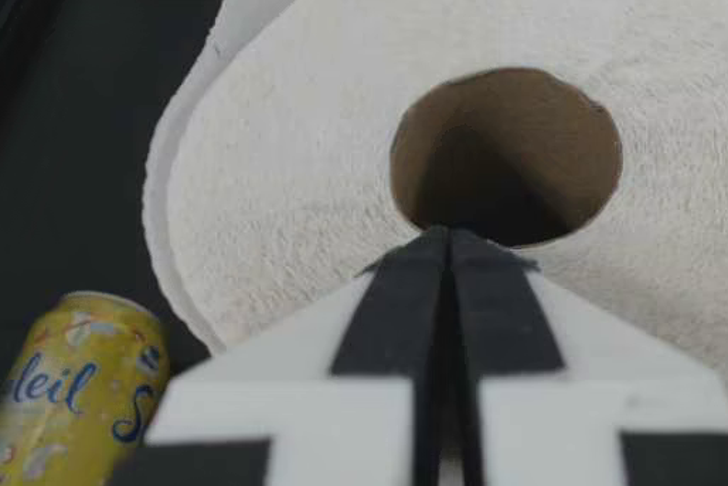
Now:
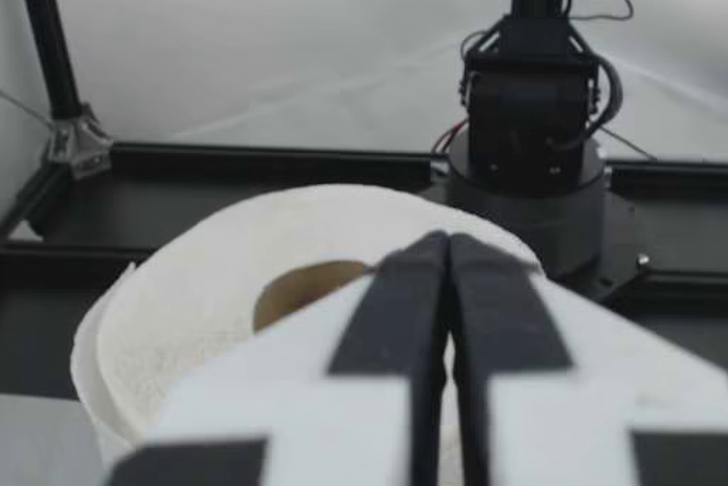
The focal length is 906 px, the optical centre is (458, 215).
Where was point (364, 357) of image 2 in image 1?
on the gripper
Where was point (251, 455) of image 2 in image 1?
on the gripper
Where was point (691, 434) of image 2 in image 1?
on the gripper
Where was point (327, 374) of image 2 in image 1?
on the gripper
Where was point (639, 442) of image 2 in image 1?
on the gripper
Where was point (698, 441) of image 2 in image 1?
on the gripper
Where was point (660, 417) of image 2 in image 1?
on the gripper
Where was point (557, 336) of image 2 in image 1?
on the gripper
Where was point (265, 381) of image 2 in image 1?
on the gripper
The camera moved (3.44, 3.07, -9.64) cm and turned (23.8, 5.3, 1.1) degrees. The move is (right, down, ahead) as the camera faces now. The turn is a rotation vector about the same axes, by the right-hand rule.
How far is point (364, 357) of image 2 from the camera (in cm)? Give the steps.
Match in image 1: it moves with the camera, so can't triangulate
Depth: about 7.4 cm
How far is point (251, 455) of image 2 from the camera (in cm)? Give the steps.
Match in image 1: it moves with the camera, so can't triangulate
Depth: about 6.1 cm
